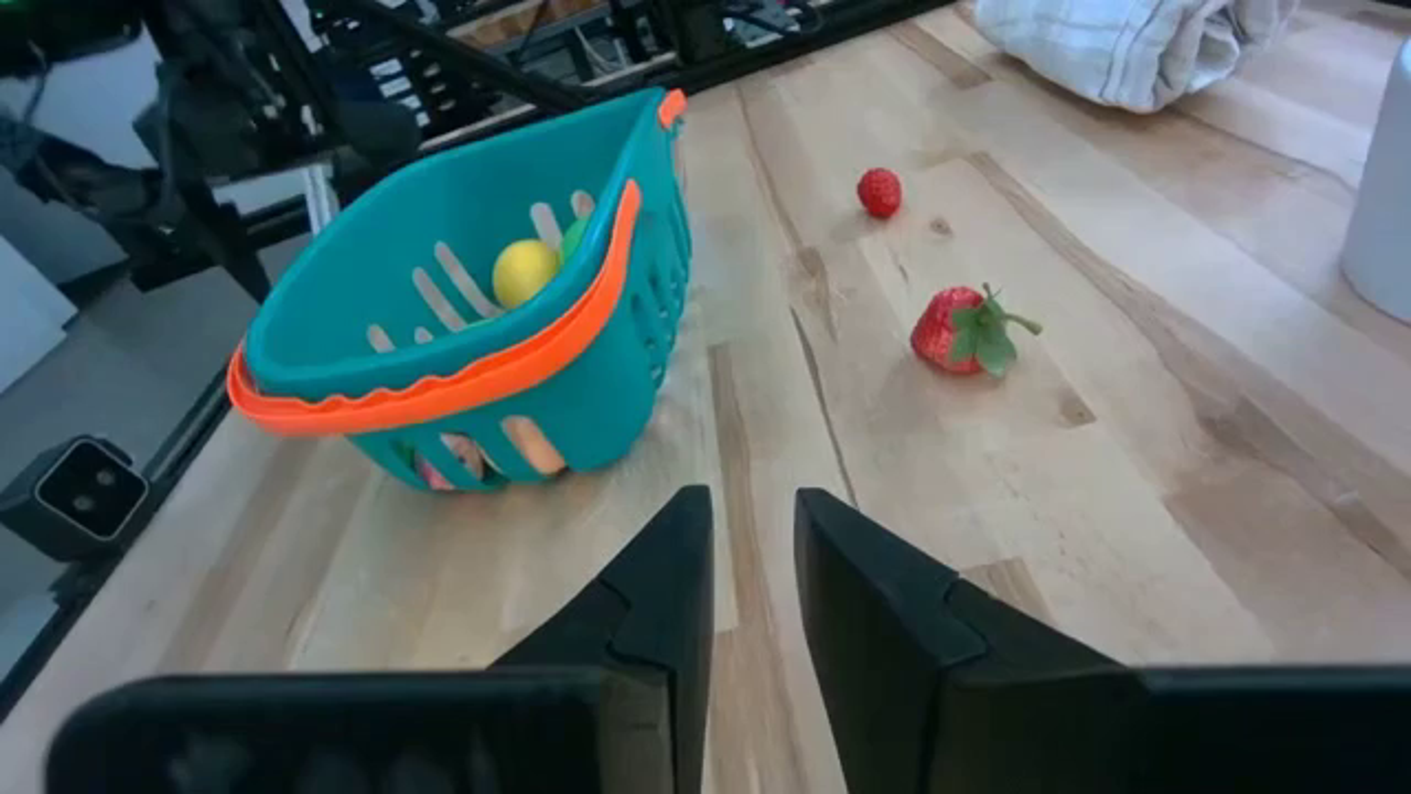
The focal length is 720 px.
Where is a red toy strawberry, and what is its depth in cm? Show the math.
Location: (962, 342)
Endpoints: (930, 302), (1008, 363)
Span in the image = sqrt((1008 - 930)^2 + (363 - 302)^2) = 99 px
Real span: about 3.7 cm
Depth = focal length * real span / span in the image = 720 * 3.7 / 99 = 26.9 cm
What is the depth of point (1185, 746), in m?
0.036
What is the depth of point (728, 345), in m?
0.348
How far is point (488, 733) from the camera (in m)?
0.035
